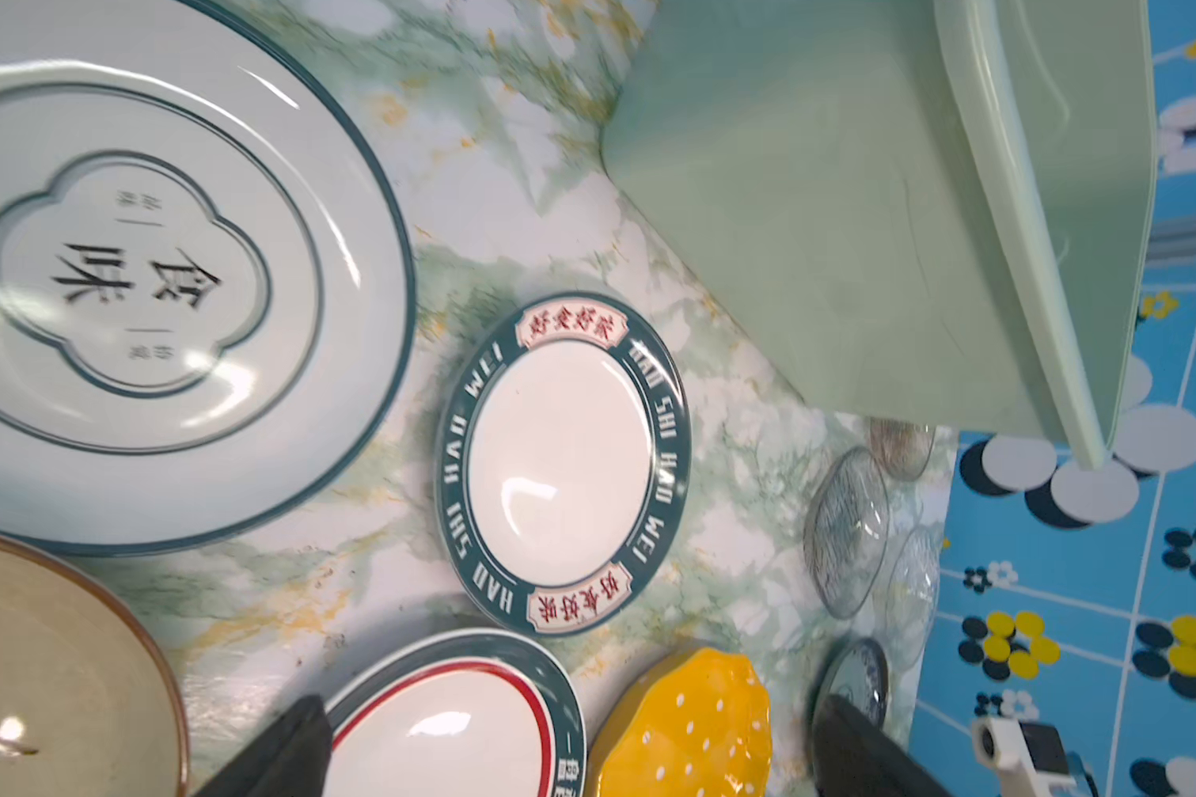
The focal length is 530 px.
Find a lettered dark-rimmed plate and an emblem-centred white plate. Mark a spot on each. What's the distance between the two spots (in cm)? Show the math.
Lettered dark-rimmed plate: pixel (563, 423), depth ≈ 31.6 cm
Emblem-centred white plate: pixel (94, 335), depth ≈ 18.4 cm
Gap in the image plane ≈ 16.7 cm
Depth gap = 31.6 − 18.4 = 13.2 cm
Straight-line distance = √(gap in the image plane² + depth gap²) = √(16.7² + 13.2²) = 21.3 cm
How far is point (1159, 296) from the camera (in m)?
0.673
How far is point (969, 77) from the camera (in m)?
0.172
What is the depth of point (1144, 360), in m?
0.667
